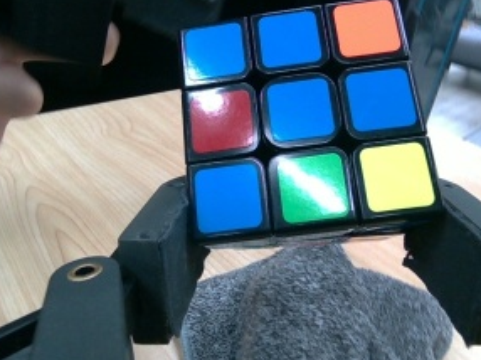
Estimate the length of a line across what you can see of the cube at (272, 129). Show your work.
True span ~ 5.2 cm
Edges: (185, 142), (419, 109)
Apparent span = sqrt((419 - 185)**2 + (142 - 109)**2) = 236 px
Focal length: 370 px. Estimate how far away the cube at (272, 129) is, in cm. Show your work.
Depth = focal length * true span / apparent span = 370 * 5.2 / 236 = 8.2 cm
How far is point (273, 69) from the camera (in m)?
0.084
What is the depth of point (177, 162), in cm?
36.7
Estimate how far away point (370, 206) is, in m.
0.074
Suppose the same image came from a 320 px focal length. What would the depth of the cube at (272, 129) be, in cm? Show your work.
Depth = focal length * true span / apparent span = 320 * 5.2 / 236 = 7.1 cm
